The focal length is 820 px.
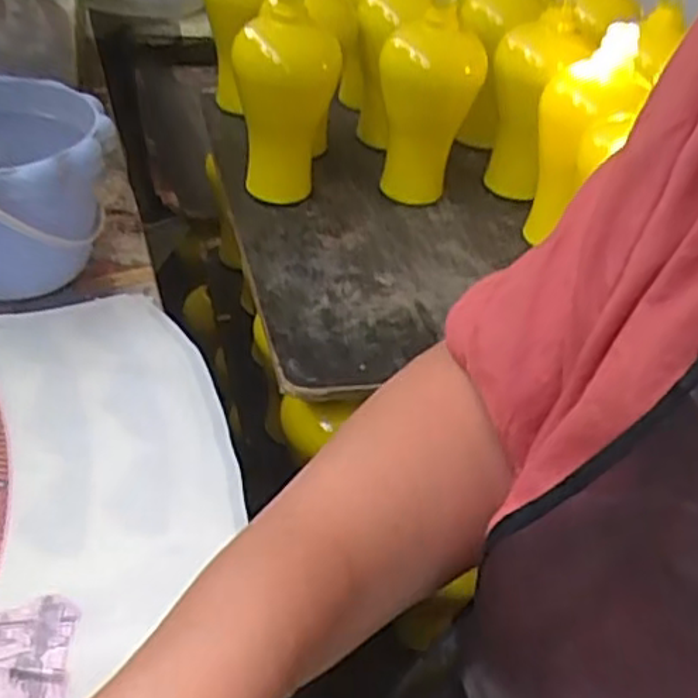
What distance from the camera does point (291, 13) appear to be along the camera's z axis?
0.800 meters

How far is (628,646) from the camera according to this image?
21.7 cm

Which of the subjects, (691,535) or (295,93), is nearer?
(691,535)

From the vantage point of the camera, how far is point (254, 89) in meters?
0.794

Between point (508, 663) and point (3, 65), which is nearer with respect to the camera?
point (508, 663)

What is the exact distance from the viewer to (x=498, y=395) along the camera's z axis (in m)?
0.332

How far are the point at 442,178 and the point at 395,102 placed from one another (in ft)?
0.412

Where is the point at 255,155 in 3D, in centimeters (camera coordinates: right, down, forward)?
(-10.5, -21.7, 92.6)

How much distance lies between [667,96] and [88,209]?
0.407 m

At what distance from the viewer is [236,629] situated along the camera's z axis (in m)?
0.237

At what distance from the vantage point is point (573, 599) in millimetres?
234

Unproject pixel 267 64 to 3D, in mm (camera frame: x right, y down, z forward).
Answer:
(-77, -267, 778)

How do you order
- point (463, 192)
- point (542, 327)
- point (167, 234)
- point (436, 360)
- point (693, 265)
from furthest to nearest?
point (167, 234) > point (463, 192) > point (436, 360) > point (542, 327) > point (693, 265)

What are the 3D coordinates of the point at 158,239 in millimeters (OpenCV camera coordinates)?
(-293, -169, 1253)

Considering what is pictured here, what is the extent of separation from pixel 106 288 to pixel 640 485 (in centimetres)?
46.4

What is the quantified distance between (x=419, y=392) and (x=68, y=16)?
53.4 centimetres

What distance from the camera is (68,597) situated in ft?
1.293

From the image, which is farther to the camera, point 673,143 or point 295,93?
point 295,93

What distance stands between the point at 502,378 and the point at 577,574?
108 millimetres

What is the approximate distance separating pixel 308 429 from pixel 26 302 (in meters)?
0.269

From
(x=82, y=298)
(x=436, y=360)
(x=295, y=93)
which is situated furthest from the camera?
(x=295, y=93)

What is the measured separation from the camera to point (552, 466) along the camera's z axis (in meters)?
0.282

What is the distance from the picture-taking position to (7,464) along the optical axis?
0.462 meters
